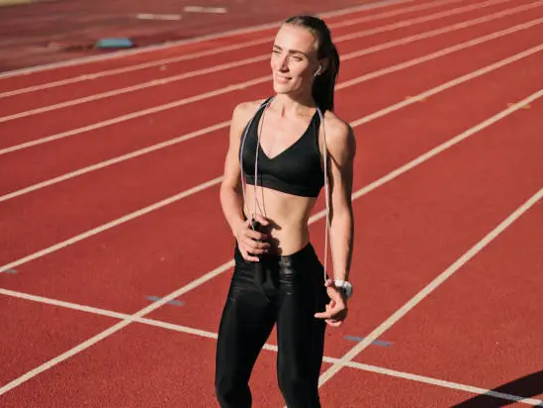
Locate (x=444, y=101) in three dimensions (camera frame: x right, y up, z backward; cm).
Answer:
(236, 139, -1294)

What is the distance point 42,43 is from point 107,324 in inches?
538

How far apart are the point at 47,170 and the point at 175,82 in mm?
5061

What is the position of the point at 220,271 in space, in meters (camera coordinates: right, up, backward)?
(-0.38, -0.50, -7.06)

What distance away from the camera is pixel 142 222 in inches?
322

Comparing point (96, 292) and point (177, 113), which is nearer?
point (96, 292)

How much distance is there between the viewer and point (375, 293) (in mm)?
6617

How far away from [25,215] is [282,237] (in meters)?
5.25

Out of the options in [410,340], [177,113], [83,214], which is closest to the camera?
[410,340]

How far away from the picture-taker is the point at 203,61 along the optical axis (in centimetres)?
1636

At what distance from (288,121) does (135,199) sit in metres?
5.31

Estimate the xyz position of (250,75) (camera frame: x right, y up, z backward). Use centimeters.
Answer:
(-33, 204, -1511)

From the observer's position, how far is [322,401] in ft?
16.9

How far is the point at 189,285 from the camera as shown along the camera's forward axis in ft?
22.3

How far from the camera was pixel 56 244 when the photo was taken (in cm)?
767

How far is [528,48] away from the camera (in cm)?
1712

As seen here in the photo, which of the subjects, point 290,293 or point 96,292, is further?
point 96,292

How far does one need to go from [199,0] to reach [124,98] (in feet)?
43.8

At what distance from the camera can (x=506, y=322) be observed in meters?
6.13

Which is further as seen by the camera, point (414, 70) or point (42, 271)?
point (414, 70)

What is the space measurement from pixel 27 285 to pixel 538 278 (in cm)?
368

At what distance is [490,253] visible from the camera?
24.2ft

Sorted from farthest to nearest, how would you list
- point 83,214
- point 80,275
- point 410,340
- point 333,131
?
point 83,214 → point 80,275 → point 410,340 → point 333,131
